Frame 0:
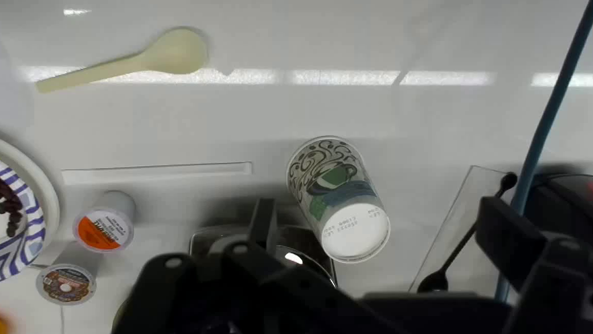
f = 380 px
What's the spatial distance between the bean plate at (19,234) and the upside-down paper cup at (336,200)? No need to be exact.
30 cm

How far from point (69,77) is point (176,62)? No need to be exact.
9 cm

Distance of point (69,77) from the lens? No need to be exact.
32 cm

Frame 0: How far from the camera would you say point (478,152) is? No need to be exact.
43 cm

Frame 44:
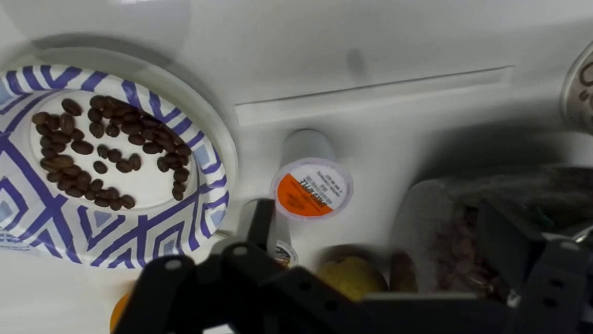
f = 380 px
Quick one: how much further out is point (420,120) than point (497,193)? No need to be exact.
5 cm

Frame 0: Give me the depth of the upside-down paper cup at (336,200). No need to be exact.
31 cm

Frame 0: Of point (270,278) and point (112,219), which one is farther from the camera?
Point (112,219)

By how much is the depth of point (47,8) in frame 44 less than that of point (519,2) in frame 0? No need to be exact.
16 cm

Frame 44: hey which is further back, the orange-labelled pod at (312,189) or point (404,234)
Point (404,234)

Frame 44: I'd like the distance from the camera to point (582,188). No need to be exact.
20 cm

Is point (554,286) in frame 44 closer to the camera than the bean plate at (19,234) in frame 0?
Yes

